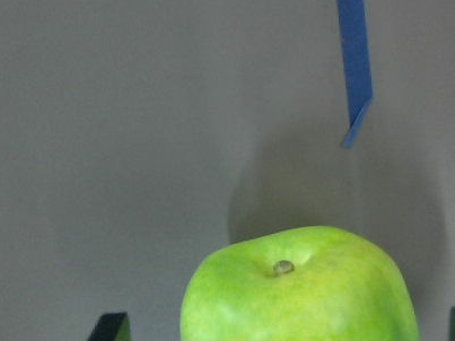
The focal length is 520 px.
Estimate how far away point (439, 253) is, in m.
0.208
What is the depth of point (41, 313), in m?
0.238
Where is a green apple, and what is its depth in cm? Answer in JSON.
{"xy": [296, 316], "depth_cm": 16.3}
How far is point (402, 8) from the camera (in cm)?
19.4
